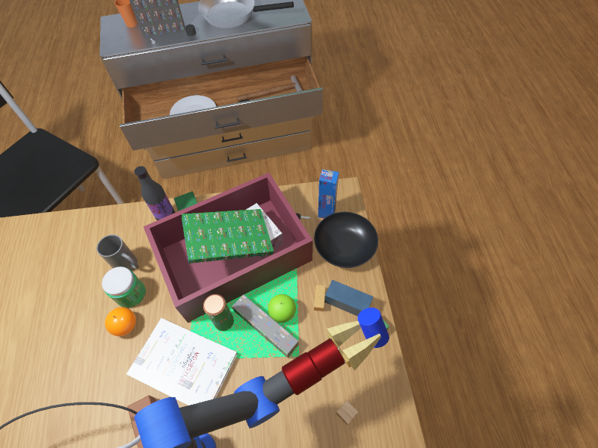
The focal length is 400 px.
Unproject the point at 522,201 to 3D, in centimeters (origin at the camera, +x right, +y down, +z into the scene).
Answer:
(118.6, -11.7, 215.0)

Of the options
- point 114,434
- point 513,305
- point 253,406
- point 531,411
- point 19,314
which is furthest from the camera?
point 513,305

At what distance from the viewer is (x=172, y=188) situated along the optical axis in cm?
224.8

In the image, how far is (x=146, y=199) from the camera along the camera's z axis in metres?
1.119

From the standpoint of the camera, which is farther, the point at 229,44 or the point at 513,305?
the point at 513,305

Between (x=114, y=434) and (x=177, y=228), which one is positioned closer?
(x=114, y=434)

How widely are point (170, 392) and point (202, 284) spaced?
0.286 metres

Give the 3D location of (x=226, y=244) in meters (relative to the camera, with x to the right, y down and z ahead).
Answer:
(-0.189, 0.053, 1.049)

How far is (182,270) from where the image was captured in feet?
3.782

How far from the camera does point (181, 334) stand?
1041 millimetres

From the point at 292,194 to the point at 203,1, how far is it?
3.422 feet

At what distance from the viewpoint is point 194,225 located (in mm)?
1065

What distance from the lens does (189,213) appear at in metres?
1.085

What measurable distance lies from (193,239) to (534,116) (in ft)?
7.666

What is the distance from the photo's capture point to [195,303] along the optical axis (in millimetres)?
1010

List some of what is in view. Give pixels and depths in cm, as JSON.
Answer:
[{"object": "mug", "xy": [119, 257], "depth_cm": 108.3}, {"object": "box", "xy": [327, 193], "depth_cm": 111.9}, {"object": "book", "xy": [226, 235], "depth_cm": 106.7}]

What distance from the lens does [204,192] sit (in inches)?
87.80

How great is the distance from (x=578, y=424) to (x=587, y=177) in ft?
4.309
